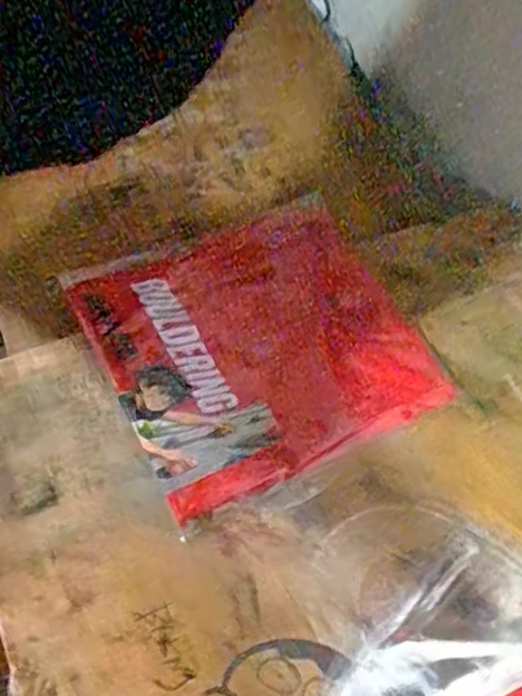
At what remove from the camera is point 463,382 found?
2.128 feet

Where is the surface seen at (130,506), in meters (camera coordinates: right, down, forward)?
(-0.103, 0.125, 0.563)

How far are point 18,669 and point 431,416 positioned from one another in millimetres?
383

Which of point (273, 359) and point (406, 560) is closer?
point (406, 560)

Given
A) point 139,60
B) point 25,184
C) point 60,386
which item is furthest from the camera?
point 139,60

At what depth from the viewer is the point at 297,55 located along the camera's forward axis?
108.6 centimetres

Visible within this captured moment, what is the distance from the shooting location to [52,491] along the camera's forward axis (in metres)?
0.571

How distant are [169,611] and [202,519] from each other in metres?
0.075

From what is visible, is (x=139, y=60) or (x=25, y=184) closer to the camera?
(x=25, y=184)

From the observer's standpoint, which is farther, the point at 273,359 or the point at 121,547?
the point at 273,359

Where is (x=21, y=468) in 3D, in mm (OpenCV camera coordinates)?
(-193, 98, 579)

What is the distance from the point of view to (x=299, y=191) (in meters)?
0.764

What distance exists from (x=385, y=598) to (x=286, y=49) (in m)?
0.813

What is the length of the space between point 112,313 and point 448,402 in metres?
0.310

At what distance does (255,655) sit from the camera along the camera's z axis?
510 mm

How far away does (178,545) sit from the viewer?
547 mm

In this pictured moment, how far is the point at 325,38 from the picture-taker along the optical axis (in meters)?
1.070

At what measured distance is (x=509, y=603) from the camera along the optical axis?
532 mm

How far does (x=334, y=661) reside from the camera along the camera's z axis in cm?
50.8

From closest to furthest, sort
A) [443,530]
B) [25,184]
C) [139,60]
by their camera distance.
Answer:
[443,530] < [25,184] < [139,60]

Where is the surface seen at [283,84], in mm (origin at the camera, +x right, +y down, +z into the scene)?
(32, -381, 1109)

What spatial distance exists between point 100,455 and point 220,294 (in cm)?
18.5

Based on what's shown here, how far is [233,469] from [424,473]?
0.515ft
